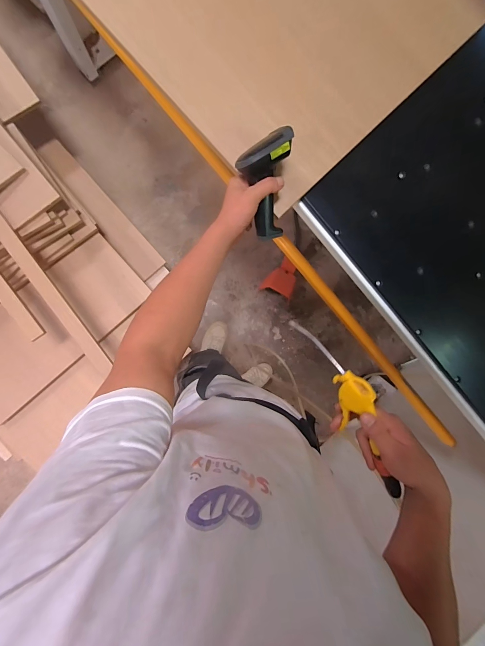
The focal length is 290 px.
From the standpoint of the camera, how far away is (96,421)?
253mm

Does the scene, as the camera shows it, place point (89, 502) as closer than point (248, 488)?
Yes

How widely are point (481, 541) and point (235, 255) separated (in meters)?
1.25

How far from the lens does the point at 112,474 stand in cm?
20.9

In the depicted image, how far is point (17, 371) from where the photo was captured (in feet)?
3.51

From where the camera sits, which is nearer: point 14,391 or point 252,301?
point 14,391

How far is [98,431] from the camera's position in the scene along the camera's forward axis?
9.36 inches

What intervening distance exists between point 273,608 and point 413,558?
313mm

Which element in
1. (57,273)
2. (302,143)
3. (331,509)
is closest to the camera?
(331,509)

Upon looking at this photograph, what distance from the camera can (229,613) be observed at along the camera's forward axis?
16.9cm

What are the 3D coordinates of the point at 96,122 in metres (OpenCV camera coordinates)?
(-0.625, -0.858, 1.245)

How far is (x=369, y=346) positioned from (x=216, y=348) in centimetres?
74.8

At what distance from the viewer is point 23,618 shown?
13.0 centimetres

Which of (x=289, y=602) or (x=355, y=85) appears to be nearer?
(x=289, y=602)

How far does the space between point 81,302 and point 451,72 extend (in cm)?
119.3

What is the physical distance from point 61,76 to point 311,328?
1547 mm

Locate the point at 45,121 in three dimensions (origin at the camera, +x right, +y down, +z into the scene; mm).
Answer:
(-814, -834, 1203)

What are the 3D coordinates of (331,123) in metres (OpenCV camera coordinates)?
(0.157, -0.353, 0.516)

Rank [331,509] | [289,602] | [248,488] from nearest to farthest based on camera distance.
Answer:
1. [289,602]
2. [248,488]
3. [331,509]

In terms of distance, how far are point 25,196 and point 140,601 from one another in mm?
1083

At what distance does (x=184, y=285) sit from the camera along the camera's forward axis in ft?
1.34

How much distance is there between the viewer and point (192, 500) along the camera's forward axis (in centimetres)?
22.1

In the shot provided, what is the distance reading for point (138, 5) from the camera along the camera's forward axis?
0.46m
